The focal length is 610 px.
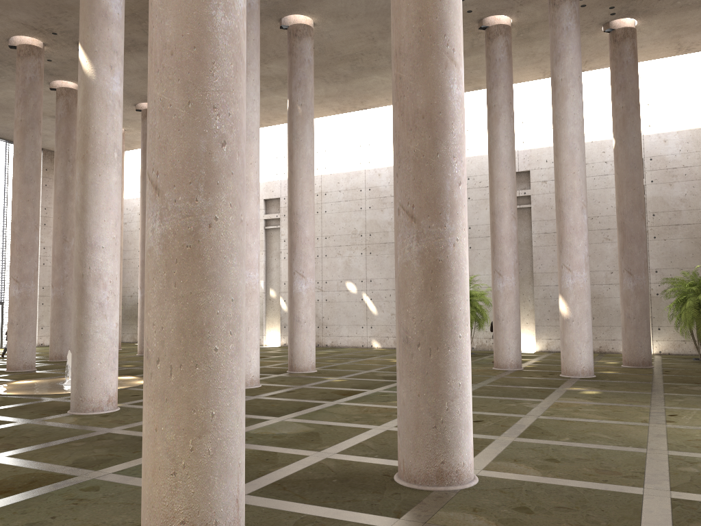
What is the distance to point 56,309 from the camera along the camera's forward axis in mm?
22377

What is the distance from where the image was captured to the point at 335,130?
29057 millimetres

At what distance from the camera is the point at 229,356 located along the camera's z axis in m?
4.71

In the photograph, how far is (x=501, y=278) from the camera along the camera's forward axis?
58.2ft

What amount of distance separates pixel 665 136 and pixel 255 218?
1661cm

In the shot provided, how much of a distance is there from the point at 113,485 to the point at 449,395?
142 inches

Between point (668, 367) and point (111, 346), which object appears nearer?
point (111, 346)

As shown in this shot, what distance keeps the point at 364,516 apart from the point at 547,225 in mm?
20884

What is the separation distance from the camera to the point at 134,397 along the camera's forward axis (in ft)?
41.8

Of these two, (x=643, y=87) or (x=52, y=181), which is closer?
(x=643, y=87)

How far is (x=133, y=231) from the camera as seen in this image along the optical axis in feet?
114

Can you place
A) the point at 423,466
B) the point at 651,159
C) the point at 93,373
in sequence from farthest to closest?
the point at 651,159, the point at 93,373, the point at 423,466

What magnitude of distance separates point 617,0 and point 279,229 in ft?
59.5

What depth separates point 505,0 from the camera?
56.6ft

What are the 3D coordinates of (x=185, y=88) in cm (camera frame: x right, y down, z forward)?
(-127, -135, 470)

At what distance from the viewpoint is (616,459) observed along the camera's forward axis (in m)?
7.20

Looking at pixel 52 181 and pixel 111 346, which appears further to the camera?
pixel 52 181

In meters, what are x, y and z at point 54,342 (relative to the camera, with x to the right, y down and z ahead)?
(-10.87, 2.90, 22.29)

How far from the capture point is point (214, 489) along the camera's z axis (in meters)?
4.55

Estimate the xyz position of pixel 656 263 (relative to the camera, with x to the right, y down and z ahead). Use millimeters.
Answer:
(11327, 13, 22497)

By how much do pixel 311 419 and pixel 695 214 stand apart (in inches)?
722

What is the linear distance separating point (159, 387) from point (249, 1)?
12.6 meters

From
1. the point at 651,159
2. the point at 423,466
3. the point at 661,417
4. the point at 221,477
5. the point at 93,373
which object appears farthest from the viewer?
the point at 651,159
